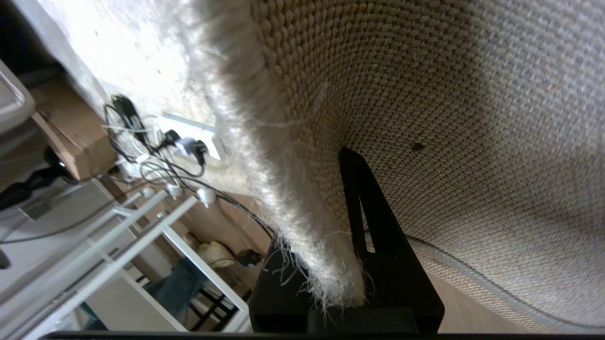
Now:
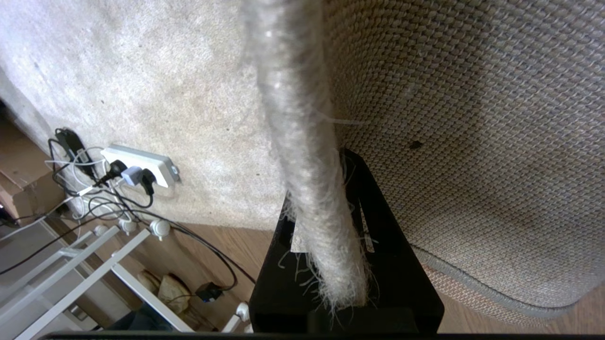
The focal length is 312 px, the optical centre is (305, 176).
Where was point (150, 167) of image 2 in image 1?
[203, 138]
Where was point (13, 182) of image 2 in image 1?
[74, 144]
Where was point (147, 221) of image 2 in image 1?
[194, 188]
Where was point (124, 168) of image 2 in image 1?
[177, 138]
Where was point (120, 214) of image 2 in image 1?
[169, 180]
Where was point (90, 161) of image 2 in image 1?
[142, 128]
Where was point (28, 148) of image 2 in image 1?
[86, 112]
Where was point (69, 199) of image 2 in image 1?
[120, 162]
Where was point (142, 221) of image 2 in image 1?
[189, 188]
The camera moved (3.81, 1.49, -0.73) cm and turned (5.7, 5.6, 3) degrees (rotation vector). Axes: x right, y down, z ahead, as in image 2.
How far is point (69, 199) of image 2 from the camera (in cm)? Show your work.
In image 1: (120, 162)
Lens distortion: small
Corrected for the turn = (120, 162) rotated by (-5.7, -5.6, -3) degrees = (76, 204)
Disparity in x = 76 - 69 = 7 px, too small to triangulate
Depth by eye: about 116.7 cm
